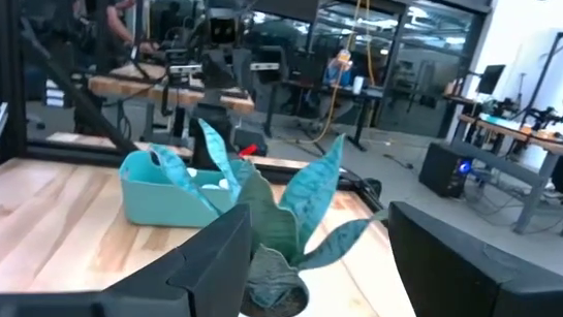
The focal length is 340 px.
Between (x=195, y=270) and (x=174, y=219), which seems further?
(x=174, y=219)

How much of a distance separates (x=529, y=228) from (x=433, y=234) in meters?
3.467

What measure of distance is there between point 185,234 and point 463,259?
505 mm

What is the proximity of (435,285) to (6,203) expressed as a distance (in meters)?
0.655

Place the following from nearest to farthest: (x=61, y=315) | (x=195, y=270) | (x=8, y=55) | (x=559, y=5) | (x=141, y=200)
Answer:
(x=61, y=315)
(x=195, y=270)
(x=141, y=200)
(x=8, y=55)
(x=559, y=5)

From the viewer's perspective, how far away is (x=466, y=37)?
4.130 metres

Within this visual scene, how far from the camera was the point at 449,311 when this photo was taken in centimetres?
7.2

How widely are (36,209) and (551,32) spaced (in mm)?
4803

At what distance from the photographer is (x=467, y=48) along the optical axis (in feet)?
13.652

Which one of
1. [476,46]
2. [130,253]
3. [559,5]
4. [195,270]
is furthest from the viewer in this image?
[476,46]

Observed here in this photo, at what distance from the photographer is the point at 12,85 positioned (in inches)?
24.70

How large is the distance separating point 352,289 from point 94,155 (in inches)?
22.41

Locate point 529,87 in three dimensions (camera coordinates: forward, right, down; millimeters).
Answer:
(3761, 2857, -821)

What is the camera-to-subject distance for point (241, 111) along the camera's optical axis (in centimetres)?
56.3

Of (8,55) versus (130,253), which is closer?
(130,253)

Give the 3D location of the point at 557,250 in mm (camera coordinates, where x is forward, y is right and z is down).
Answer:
(2479, 2117, 706)

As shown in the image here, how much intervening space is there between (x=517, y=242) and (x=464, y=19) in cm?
288.1

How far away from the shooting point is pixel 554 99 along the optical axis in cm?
351.1

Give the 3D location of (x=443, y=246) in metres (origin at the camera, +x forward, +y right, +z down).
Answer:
(0.073, 0.036, 0.019)

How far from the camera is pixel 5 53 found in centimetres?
61.2

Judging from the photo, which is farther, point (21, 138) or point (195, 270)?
point (21, 138)

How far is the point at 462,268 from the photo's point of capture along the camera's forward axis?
66 millimetres

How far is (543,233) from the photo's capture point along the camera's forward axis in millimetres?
2736
